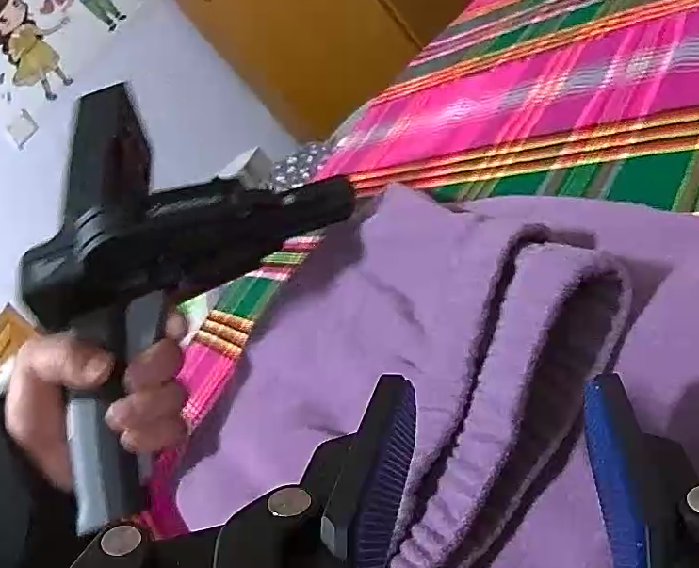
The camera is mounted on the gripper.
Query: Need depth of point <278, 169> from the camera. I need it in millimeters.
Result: 801 millimeters
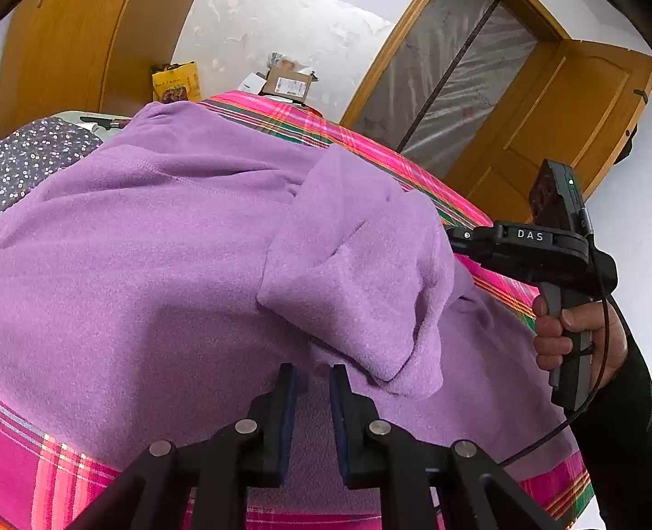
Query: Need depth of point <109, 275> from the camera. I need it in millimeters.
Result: 111 millimeters
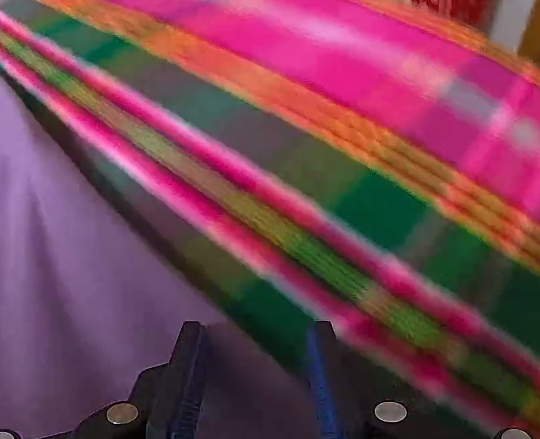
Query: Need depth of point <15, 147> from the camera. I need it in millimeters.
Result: 187 millimeters
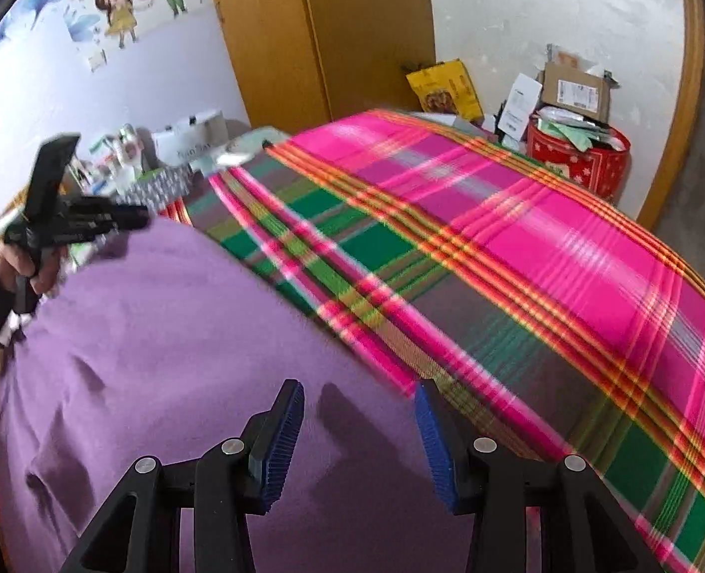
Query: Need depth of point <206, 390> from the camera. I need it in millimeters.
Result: 146 millimeters
